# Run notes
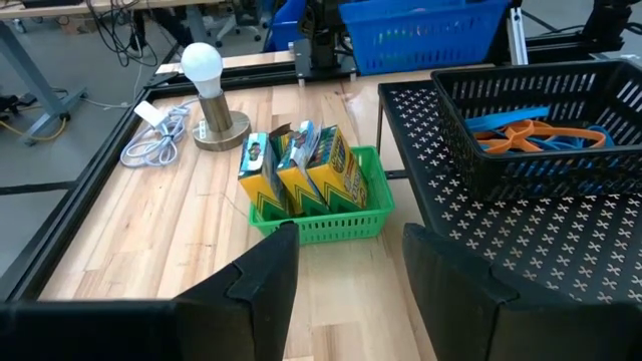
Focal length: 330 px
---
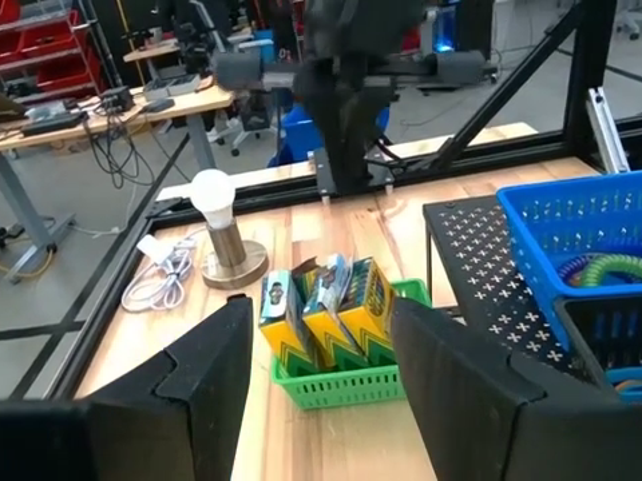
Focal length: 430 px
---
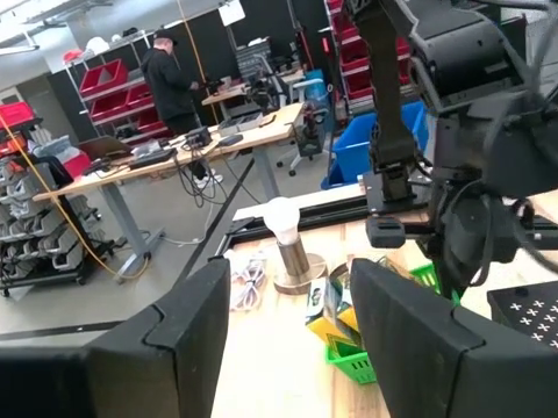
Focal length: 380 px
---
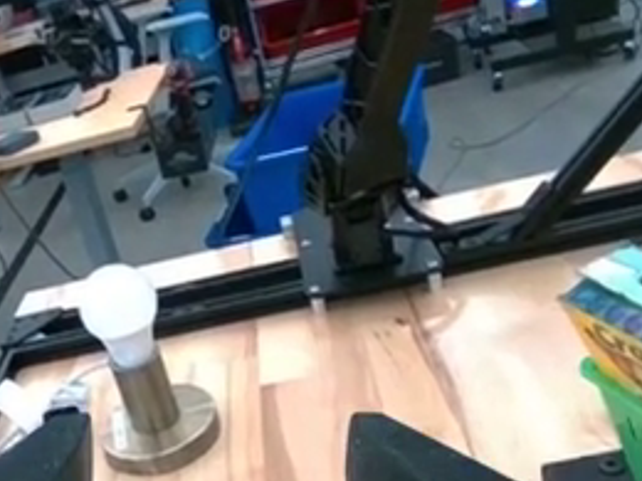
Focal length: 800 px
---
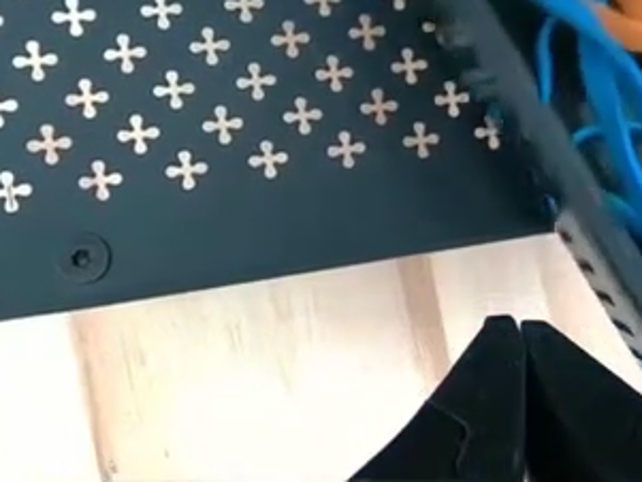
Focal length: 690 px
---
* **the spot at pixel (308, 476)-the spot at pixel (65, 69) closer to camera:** spot at pixel (65, 69)
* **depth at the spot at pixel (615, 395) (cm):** 7.3
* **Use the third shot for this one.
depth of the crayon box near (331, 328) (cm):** 39.8
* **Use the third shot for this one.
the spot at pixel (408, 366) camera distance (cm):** 7.6
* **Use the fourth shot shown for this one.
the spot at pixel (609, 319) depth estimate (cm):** 26.1
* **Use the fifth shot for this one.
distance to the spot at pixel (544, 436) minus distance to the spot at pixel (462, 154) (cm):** -6.5
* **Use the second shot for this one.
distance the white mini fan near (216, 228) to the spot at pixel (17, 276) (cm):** 245.3
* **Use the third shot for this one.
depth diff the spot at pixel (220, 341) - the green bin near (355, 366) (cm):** -32.1
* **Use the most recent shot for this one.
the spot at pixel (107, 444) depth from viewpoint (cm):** 27.7
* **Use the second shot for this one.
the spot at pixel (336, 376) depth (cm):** 37.9
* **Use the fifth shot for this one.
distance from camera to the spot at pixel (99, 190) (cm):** 14.3
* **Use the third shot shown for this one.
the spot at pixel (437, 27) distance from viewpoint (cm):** 35.9
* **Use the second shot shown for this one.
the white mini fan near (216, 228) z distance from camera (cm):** 57.3
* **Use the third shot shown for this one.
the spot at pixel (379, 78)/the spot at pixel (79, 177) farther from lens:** spot at pixel (79, 177)
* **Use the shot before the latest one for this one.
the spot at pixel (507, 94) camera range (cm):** 384.9
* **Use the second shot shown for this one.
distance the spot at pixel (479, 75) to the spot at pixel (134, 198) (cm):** 314.1
